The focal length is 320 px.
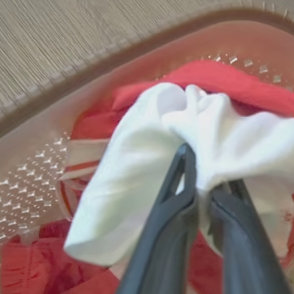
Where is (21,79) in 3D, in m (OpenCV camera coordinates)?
(-0.129, -0.072, 0.360)

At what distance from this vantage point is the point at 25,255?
9.79 inches

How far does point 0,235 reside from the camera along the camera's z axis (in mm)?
236

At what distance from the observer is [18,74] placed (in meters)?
0.361

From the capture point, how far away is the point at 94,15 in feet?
1.254

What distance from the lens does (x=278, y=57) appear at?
20.7 cm

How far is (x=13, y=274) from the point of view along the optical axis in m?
0.243

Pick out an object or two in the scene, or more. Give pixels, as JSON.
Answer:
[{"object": "clothes", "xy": [249, 138]}]

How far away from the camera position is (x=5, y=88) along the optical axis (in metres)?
0.357

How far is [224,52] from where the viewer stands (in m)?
0.209

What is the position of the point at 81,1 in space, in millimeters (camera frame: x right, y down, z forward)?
(-78, -173, 385)
